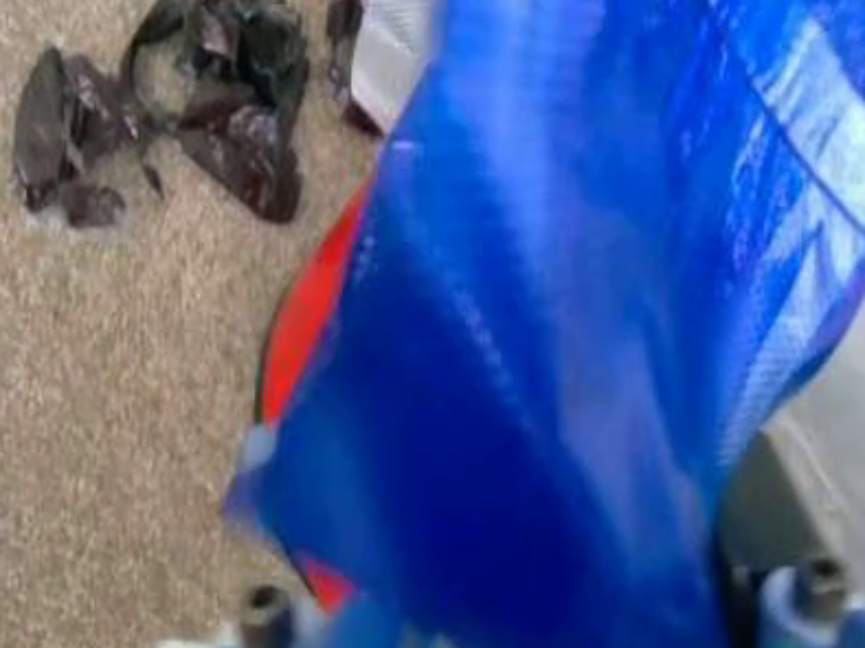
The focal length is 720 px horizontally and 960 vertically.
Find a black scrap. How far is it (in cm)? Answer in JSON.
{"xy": [242, 45], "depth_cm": 36.2}
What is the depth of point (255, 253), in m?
0.360
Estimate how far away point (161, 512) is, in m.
0.316
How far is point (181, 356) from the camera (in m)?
0.331
